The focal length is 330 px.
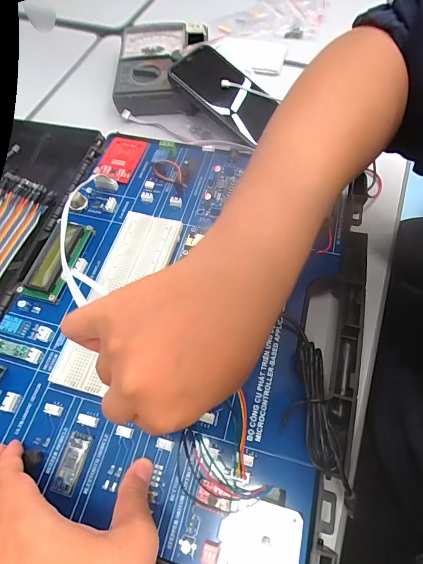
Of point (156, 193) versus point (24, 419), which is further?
point (156, 193)

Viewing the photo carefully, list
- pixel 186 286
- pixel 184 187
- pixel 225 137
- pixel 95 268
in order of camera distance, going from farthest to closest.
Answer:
1. pixel 225 137
2. pixel 184 187
3. pixel 95 268
4. pixel 186 286

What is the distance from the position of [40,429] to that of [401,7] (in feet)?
1.203

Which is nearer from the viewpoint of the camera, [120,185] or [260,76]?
[120,185]

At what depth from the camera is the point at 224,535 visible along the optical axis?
0.709 ft

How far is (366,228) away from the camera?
35.5 cm

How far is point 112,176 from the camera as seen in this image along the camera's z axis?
350 millimetres

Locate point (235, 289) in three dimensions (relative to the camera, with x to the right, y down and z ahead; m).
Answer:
(0.011, 0.003, 0.162)

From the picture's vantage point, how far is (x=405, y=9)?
199 mm

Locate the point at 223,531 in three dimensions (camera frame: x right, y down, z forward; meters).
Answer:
(0.008, 0.162, 0.217)

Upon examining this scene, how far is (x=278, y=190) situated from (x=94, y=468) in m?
0.222

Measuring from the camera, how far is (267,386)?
255mm

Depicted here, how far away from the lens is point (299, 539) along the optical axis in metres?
0.212

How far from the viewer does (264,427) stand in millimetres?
243

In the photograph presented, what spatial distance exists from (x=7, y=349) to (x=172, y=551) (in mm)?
187

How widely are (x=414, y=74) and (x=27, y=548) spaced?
0.326m

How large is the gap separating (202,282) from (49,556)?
144 mm

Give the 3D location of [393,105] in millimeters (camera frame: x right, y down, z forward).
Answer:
(109, -105, 200)

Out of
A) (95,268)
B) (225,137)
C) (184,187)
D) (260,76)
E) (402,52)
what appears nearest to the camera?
(402,52)

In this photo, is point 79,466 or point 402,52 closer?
point 402,52

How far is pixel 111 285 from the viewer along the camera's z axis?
0.940ft

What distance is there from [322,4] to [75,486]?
27.06 inches

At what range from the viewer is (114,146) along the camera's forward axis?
0.370 metres
